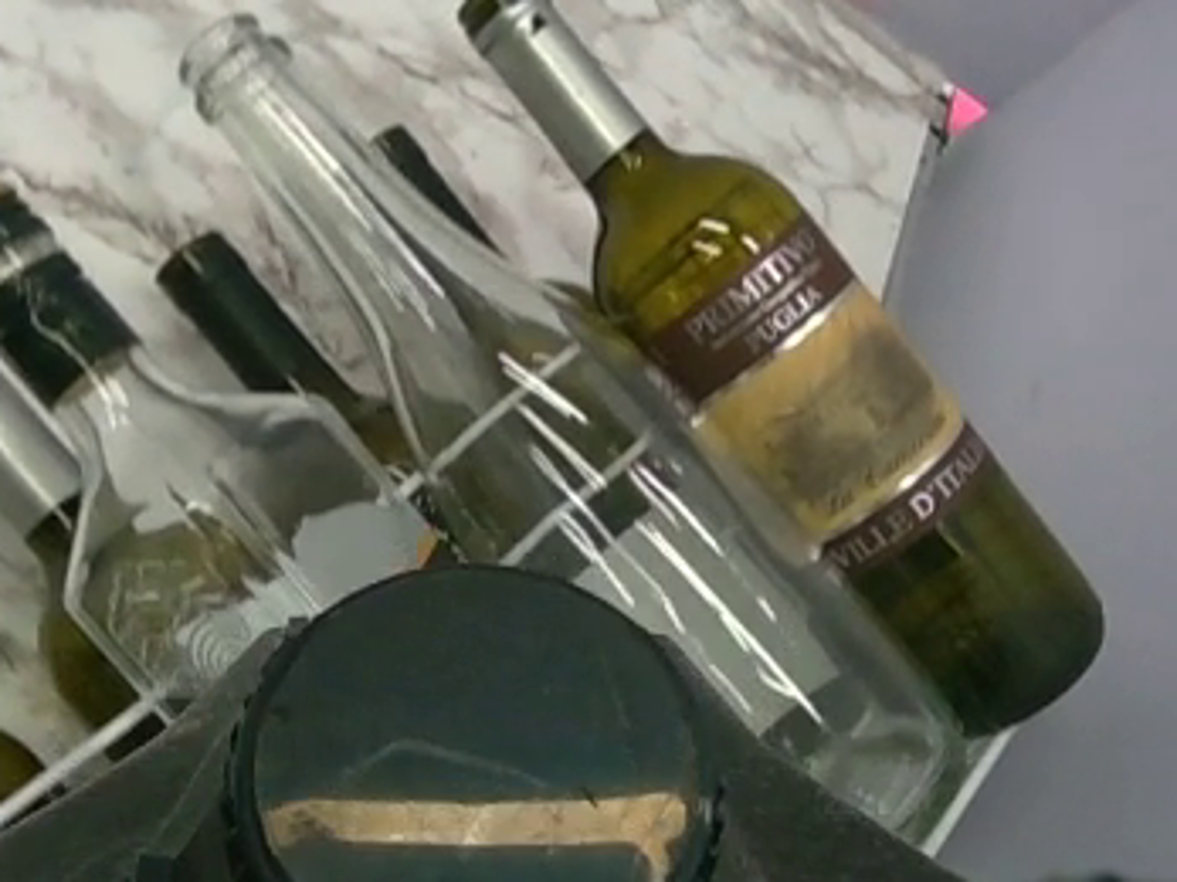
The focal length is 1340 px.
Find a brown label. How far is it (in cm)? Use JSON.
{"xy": [815, 395], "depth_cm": 40.9}
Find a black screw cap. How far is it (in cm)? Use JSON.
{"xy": [473, 815], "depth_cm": 10.0}
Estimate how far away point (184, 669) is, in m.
0.318
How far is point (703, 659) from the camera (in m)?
0.381
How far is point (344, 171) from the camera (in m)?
0.381
